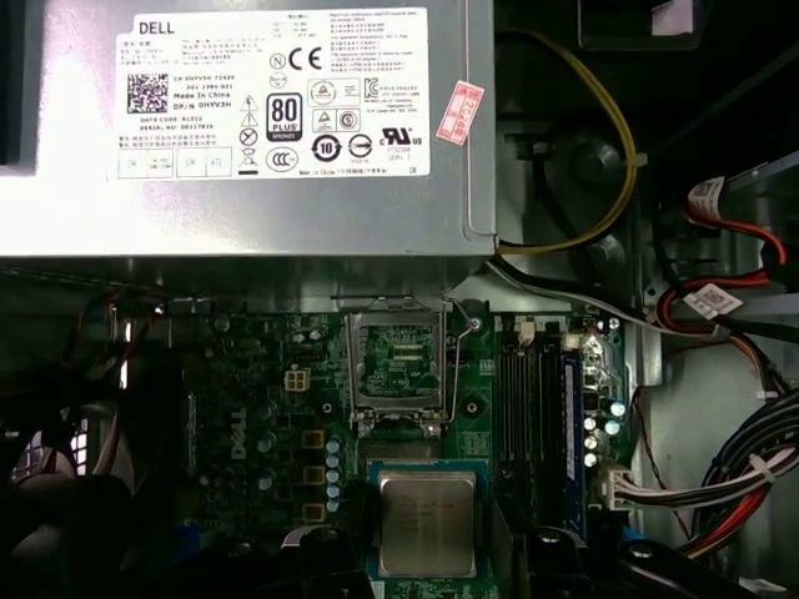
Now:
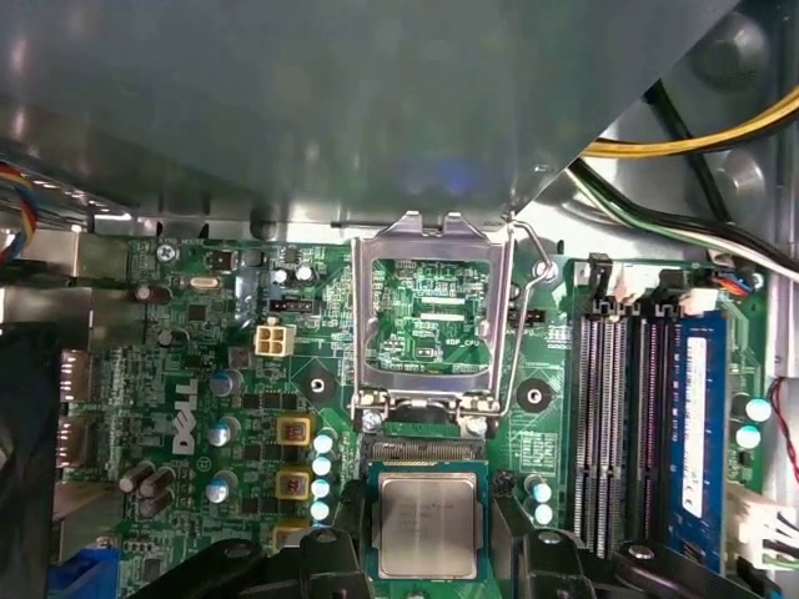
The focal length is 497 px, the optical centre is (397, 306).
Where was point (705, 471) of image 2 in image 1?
[576, 450]
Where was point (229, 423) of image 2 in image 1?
[269, 436]
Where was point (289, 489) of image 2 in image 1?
[311, 478]
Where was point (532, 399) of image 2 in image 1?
[470, 410]
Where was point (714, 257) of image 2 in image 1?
[587, 308]
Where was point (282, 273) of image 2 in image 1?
[300, 336]
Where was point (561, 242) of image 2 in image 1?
[487, 302]
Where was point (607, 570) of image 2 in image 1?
on the gripper
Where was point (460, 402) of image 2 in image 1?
[421, 414]
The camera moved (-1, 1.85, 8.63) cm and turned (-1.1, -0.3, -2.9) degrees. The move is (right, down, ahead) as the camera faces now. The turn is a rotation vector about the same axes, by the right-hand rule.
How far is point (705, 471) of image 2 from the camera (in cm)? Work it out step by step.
Same point in image 1: (576, 450)
Lens distortion: small
Without the rotation = (576, 450) rotated by (1.1, 0.3, 2.9) degrees = (571, 449)
Disparity in x = 571 − 705 = -134 px
Pixels from centre = 571 − 397 = 174 px
Depth = (focal length × move right − pixels from centre × move ahead) / disparity = (497 × (-1) − 174 × 8.63) / (-134) = (-497 − 1501.62) / (-134) = -1998.62 / (-134) = 14.9 cm
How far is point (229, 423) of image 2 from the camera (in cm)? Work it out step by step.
Same point in image 1: (269, 436)
Lens distortion: small
Without the rotation = (269, 436) rotated by (1.1, 0.3, 2.9) degrees = (266, 419)
Disparity in x = 266 − 229 = 37 px
Pixels from centre = 266 − 397 = -131 px
Depth = (focal length × move right − pixels from centre × move ahead) / disparity = (497 × (-1) − (-131) × 8.63) / 37 = (-497 − (-1130.53)) / 37 = 633.53 / 37 = 17.1 cm
